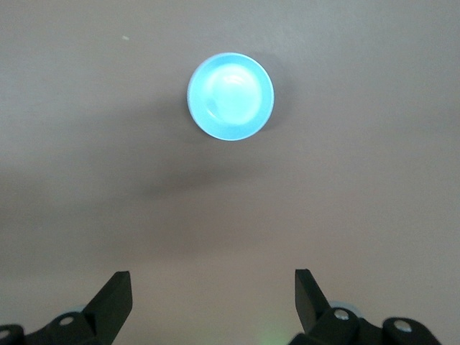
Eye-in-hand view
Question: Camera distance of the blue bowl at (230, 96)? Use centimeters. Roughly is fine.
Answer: 43

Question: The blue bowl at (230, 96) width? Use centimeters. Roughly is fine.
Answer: 13

